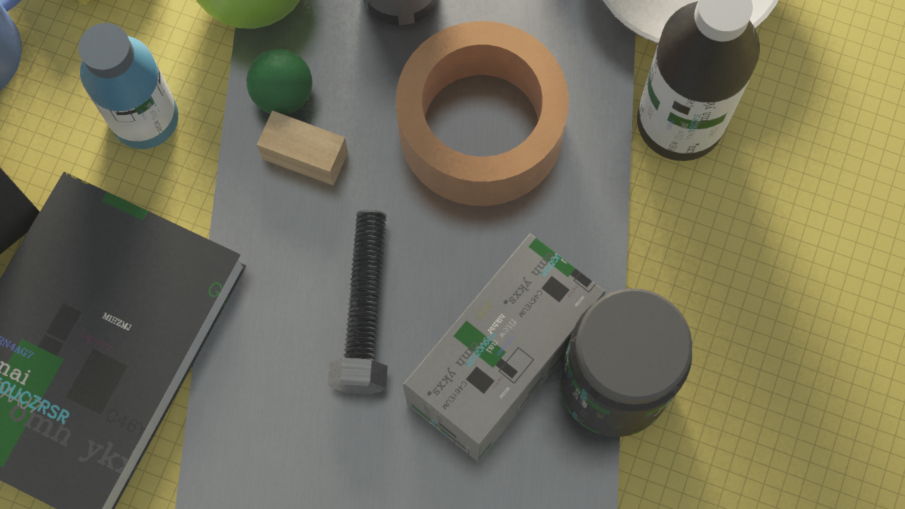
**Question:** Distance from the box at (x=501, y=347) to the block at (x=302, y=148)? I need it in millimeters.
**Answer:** approximately 190 millimetres

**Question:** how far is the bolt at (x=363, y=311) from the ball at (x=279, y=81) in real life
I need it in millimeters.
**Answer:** approximately 157 millimetres

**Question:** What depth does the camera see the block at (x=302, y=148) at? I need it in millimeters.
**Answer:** approximately 912 millimetres

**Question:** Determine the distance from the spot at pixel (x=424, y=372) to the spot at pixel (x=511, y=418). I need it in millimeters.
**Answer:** approximately 77 millimetres

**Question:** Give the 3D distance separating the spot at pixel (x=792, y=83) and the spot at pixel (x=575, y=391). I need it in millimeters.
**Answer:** approximately 278 millimetres

